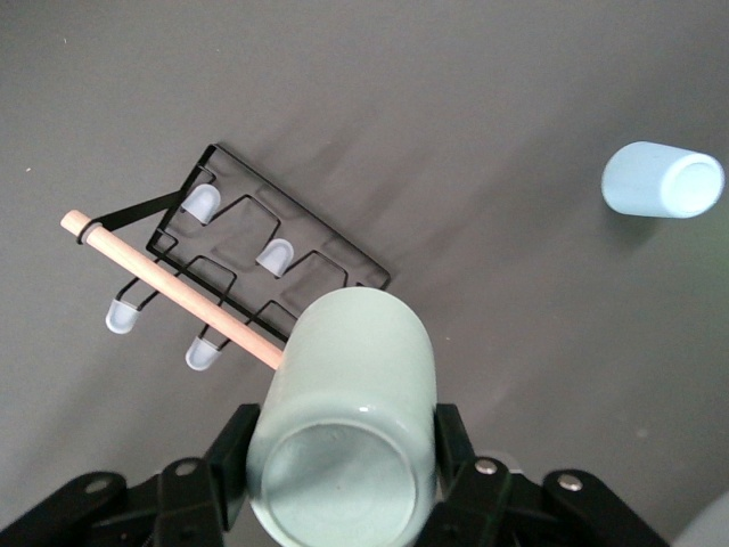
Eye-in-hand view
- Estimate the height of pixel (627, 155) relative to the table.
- 1.6 centimeters.
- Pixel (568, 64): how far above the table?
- 0.0 centimeters.
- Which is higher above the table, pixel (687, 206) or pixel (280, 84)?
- Pixel (687, 206).
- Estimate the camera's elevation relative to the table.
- 45.8 centimeters.
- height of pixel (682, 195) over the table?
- 8.6 centimeters.
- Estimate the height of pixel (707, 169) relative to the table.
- 8.4 centimeters.
